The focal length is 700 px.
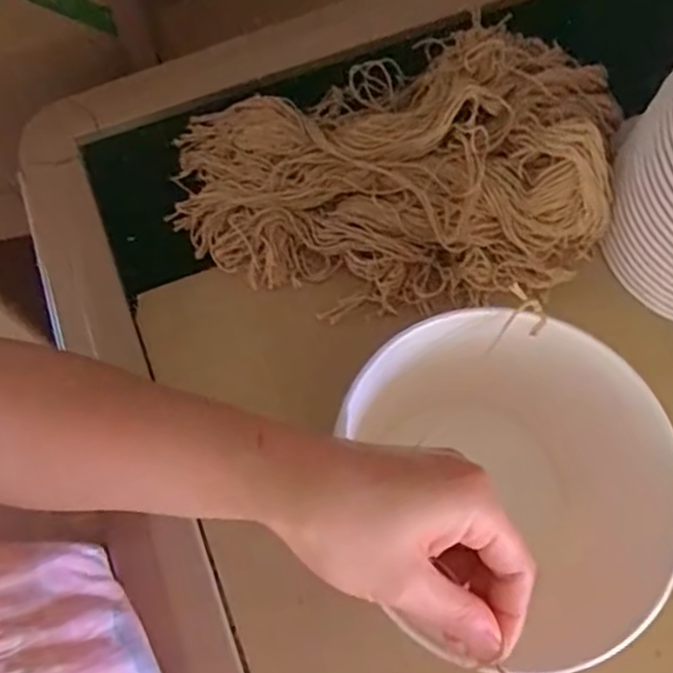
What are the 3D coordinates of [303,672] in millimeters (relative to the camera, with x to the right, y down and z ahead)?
(-20, 210, 434)

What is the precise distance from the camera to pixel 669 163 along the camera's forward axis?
16.35 inches

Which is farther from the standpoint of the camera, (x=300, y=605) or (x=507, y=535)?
(x=300, y=605)

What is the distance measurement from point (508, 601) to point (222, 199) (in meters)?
0.34

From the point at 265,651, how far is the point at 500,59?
0.43 m

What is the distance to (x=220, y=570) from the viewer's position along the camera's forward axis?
439 mm

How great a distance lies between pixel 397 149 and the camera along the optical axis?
0.47 m

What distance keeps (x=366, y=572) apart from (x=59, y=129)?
439 millimetres

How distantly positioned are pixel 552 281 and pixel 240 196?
225 mm

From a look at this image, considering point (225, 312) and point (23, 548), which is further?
point (225, 312)

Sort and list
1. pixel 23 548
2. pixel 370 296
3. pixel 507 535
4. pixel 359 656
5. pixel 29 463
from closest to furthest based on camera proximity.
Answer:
pixel 507 535 < pixel 29 463 < pixel 23 548 < pixel 359 656 < pixel 370 296

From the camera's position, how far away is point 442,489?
255mm

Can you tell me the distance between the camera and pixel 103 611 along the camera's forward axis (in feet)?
1.28

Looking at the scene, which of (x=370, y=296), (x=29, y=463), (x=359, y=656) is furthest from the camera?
(x=370, y=296)

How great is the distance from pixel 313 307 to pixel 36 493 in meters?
0.22

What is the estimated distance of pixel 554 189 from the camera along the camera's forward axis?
441mm

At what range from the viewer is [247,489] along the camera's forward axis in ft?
0.86

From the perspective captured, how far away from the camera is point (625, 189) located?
45.6 cm

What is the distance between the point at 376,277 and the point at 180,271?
14.5 cm

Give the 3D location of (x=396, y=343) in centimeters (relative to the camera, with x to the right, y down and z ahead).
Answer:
(2.9, 0.4, 33.8)

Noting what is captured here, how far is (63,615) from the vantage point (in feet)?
1.18

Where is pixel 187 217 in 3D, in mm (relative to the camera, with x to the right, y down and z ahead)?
(-110, -88, 514)

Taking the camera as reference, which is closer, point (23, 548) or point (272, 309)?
point (23, 548)
